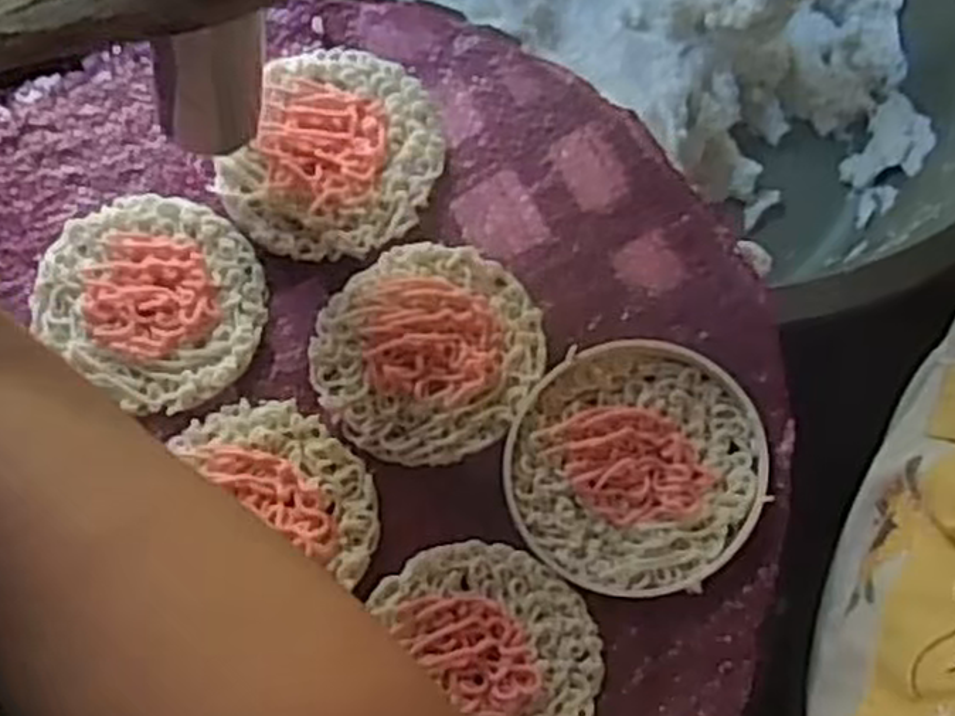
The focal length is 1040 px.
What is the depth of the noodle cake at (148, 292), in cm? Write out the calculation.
Opposite edges: (29, 305), (268, 305)
Actual size ≈ 8.4 cm
Size in the image = 268 − 29 = 239 px
Depth = focal length × actual size ÷ size in the image = 1040 × 8.4 ÷ 239 = 36.6 cm
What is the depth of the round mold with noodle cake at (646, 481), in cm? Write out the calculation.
Opposite edges: (502, 469), (770, 469)
Actual size ≈ 9.1 cm
Size in the image = 770 − 502 = 268 px
Depth = focal length × actual size ÷ size in the image = 1040 × 9.1 ÷ 268 = 35.3 cm
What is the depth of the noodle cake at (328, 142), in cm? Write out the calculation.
Opposite edges: (214, 161), (446, 161)
Actual size ≈ 8.4 cm
Size in the image = 446 − 214 = 232 px
Depth = focal length × actual size ÷ size in the image = 1040 × 8.4 ÷ 232 = 37.7 cm
